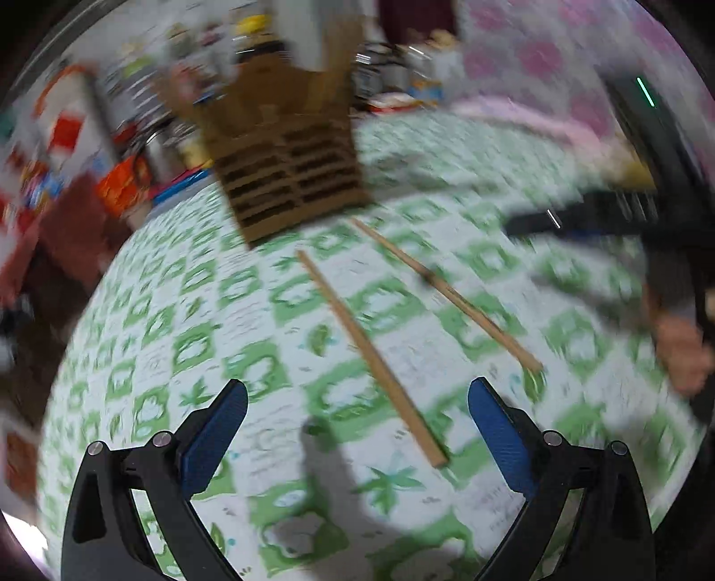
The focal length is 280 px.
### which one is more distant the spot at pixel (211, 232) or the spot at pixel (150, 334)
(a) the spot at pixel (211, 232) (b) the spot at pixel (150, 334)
a

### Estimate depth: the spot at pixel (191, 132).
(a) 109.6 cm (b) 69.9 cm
b

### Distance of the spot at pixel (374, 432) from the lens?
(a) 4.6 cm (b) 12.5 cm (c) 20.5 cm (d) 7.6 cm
b

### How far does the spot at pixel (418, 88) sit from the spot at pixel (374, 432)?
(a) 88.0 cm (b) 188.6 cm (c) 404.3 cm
a

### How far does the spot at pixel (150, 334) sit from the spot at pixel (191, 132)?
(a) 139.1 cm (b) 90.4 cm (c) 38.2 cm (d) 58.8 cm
b

